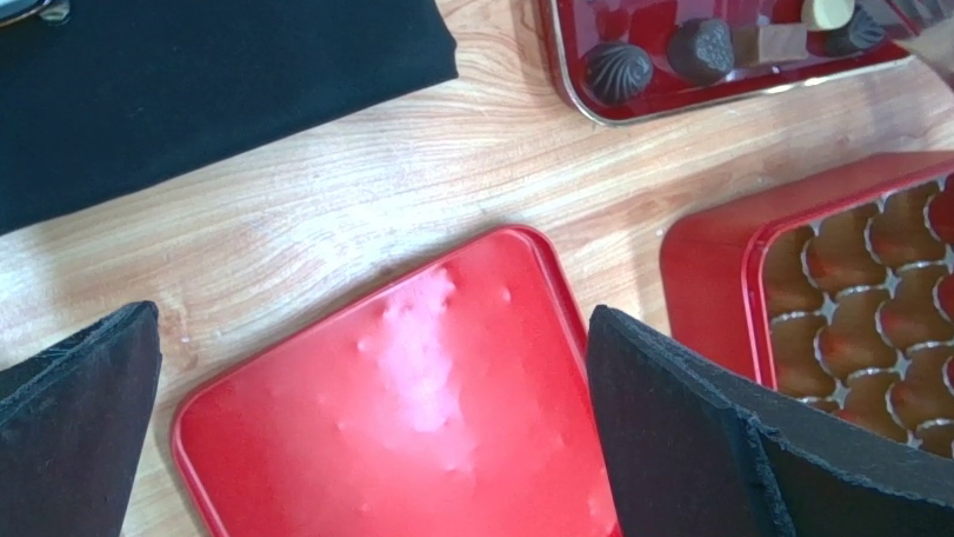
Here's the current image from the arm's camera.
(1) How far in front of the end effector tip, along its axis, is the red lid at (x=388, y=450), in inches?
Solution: 2.4 inches
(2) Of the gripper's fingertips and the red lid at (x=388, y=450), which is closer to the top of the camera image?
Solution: The gripper's fingertips
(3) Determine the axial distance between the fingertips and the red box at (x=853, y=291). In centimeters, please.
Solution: 13.6 centimeters
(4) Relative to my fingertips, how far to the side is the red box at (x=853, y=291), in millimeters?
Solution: Right 234 millimeters
